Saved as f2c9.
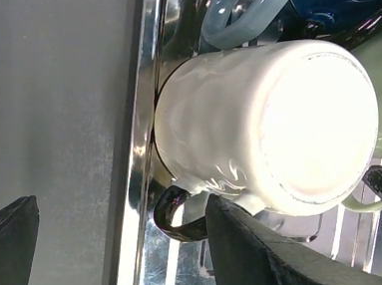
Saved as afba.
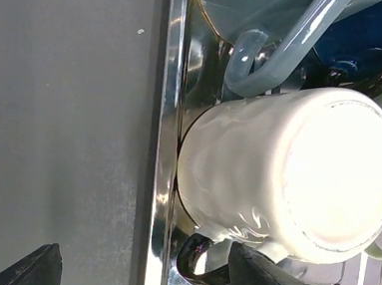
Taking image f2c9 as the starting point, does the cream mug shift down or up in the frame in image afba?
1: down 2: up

1

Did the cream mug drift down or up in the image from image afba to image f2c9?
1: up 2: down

1

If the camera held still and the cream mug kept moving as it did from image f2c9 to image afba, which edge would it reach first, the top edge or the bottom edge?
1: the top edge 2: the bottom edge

2

